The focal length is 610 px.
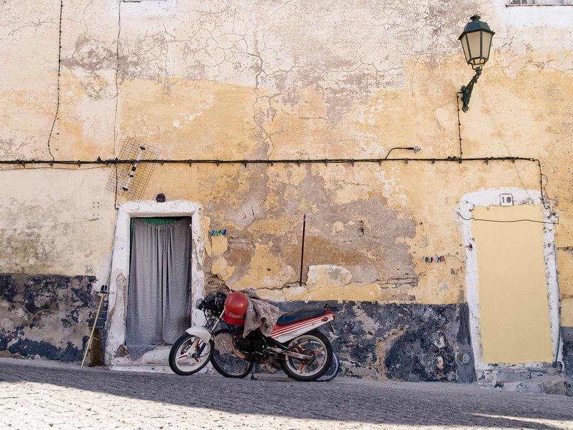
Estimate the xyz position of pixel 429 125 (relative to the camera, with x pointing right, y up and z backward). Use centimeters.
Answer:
(183, 114, -780)

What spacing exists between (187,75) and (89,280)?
2855 millimetres

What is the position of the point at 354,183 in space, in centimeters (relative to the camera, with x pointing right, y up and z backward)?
(85, 39, -771)

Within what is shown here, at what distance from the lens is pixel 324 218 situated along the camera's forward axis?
25.1ft

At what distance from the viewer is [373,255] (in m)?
7.59

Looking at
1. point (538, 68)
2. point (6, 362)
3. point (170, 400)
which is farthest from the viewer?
point (538, 68)

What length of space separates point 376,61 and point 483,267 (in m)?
2.94

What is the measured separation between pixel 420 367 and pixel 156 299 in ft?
11.0

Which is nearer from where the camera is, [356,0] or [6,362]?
[6,362]

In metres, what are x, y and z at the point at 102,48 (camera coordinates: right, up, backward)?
(-2.37, 2.15, -7.97)

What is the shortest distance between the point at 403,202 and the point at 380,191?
1.03 feet

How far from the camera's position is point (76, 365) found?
7173 mm

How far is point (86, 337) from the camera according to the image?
7.40 m

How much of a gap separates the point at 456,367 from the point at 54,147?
5646mm

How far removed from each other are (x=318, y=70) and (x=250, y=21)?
1.11 meters

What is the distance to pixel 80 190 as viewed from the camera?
7.69 metres

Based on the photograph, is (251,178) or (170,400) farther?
(251,178)

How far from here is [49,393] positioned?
459 cm

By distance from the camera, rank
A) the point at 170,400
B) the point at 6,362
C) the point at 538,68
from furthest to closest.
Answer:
1. the point at 538,68
2. the point at 6,362
3. the point at 170,400

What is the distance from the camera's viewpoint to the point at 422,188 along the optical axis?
769 centimetres

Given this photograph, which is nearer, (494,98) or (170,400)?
(170,400)

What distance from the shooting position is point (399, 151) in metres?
7.75

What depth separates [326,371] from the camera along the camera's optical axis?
21.8ft
